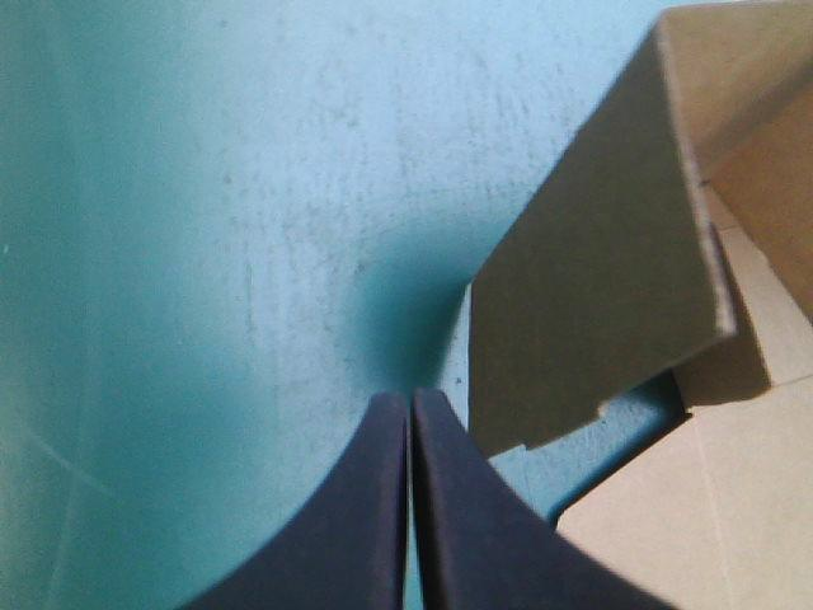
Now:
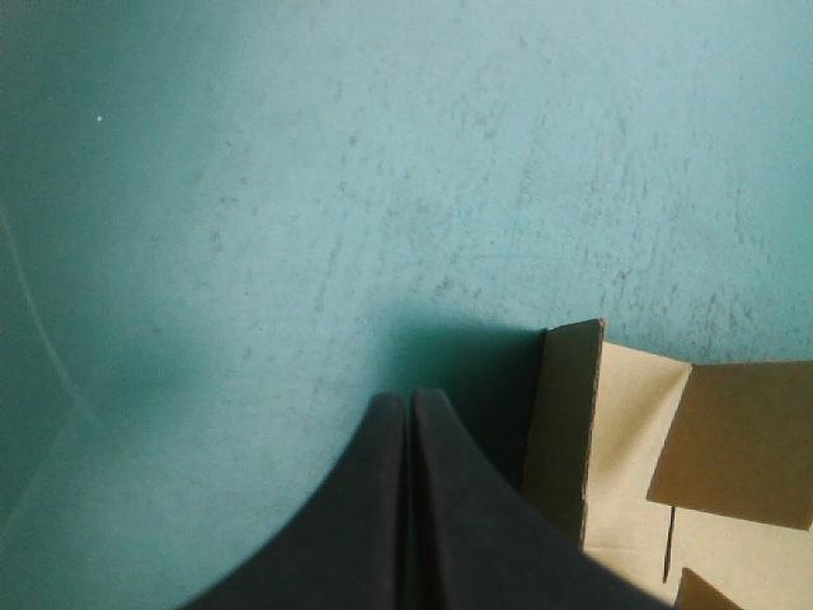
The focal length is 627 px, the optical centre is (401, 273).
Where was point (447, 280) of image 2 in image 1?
[361, 263]
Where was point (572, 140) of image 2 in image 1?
[434, 94]
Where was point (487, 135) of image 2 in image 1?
[350, 124]
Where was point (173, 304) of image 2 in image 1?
[123, 374]
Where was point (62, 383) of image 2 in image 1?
[56, 469]
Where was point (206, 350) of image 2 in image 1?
[165, 400]
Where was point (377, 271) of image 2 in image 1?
[292, 279]
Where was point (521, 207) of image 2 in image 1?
[407, 173]
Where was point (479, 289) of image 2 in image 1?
[394, 258]
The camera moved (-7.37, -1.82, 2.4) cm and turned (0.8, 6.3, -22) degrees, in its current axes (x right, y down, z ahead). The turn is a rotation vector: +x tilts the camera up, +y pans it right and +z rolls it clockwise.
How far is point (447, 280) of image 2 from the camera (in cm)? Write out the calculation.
Same point in image 1: (361, 263)
Lens distortion: small
Corrected for the turn = (361, 263) rotated by (-0.8, -6.3, 22) degrees = (298, 244)
Disparity in x = 298 - 447 = -149 px
Pixels from centre = 298 - 401 = -103 px
Depth = (focal length · move right - pixels from centre · move ahead) / disparity = (627 · (-7.37) - (-103) · 2.4) / (-149) = (-4620.99 - (-247.2)) / (-149) = -4373.79 / (-149) = 29.4 cm
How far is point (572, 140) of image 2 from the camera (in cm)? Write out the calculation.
Same point in image 1: (434, 94)
Lens distortion: small
Corrected for the turn = (434, 94) rotated by (-0.8, -6.3, 22) degrees = (429, 116)
Disparity in x = 429 - 572 = -143 px
Pixels from centre = 429 - 401 = 28 px
Depth = (focal length · move right - pixels from centre · move ahead) / disparity = (627 · (-7.37) - 28 · 2.4) / (-143) = (-4620.99 - 67.2) / (-143) = -4688.19 / (-143) = 32.8 cm
